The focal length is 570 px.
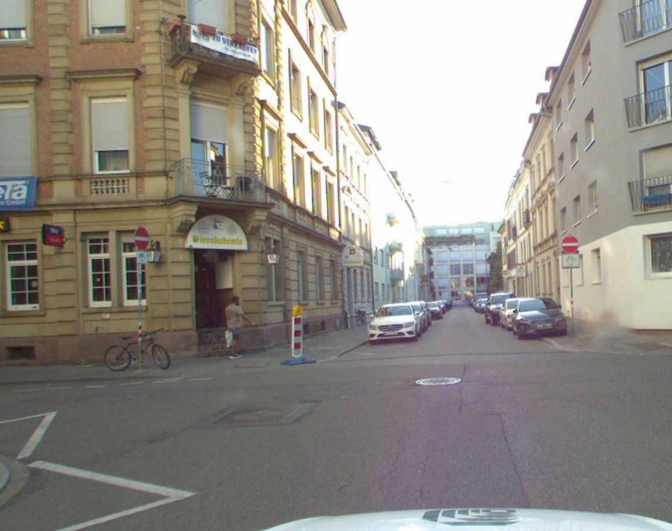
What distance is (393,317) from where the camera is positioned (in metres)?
21.6

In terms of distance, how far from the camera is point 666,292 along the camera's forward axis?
15315mm

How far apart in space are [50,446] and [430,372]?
244 inches

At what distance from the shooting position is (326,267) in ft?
92.6

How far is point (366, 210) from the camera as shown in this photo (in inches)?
1603

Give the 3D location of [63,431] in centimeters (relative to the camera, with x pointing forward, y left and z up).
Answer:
(837, 342, -216)

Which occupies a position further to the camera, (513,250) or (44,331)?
(513,250)

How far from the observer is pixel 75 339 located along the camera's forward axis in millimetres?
17990

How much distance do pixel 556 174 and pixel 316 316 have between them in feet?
48.3

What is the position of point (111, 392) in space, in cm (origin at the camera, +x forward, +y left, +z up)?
(1160, 394, -233)

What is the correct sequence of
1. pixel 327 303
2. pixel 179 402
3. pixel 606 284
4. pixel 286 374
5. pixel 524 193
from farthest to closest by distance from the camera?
pixel 524 193, pixel 327 303, pixel 606 284, pixel 286 374, pixel 179 402

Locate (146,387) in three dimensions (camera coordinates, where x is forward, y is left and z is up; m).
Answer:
(11.97, 3.45, -2.34)

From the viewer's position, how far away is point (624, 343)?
14455mm

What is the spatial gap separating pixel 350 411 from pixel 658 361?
696 cm

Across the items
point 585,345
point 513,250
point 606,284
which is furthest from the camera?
point 513,250

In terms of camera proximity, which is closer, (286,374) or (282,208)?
(286,374)

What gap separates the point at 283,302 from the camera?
2107 cm

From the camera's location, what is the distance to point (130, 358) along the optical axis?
15897 mm

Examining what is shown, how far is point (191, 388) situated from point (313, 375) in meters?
2.24

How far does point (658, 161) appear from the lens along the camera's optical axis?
52.0 feet

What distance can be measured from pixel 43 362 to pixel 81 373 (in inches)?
108

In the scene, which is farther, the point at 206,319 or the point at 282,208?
the point at 282,208

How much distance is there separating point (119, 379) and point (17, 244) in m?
6.41
